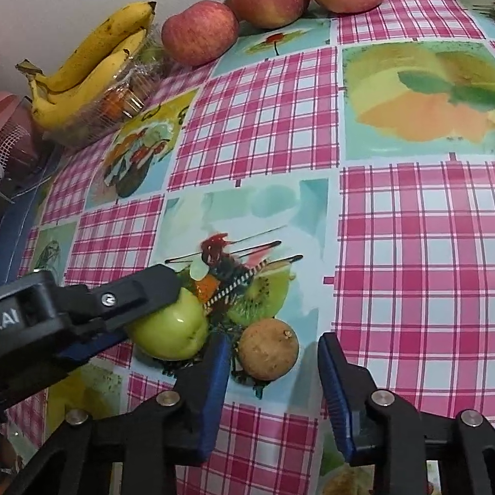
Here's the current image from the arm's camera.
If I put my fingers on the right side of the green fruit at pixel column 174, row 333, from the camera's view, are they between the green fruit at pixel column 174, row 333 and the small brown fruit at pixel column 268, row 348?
Yes.
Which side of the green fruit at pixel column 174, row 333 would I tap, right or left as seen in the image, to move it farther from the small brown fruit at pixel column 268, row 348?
Right.
